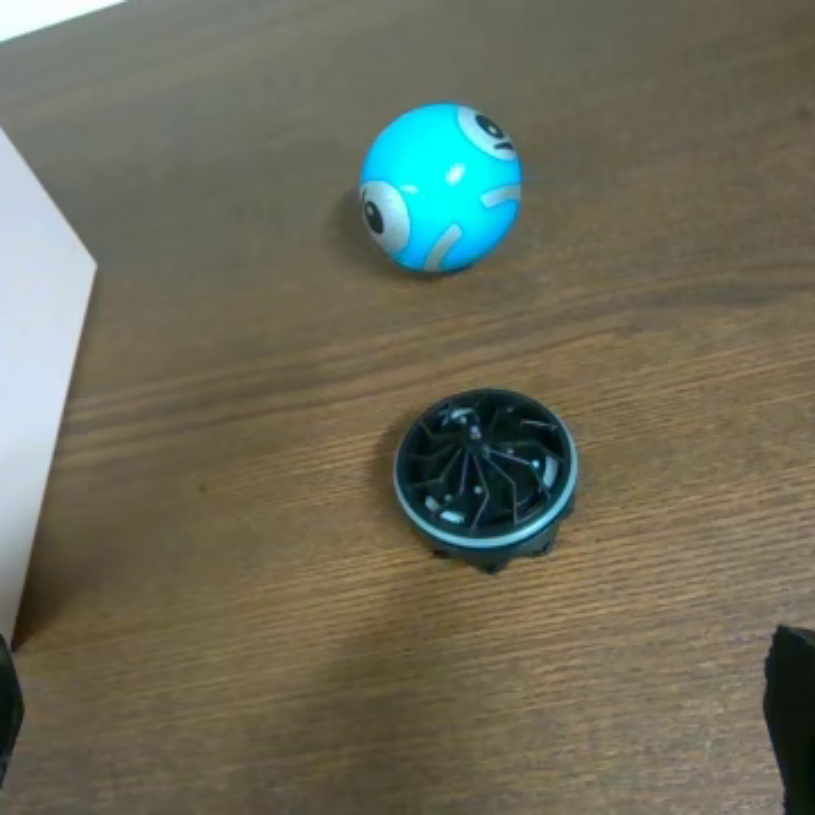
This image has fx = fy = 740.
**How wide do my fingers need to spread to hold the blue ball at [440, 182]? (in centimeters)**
5.6 centimeters

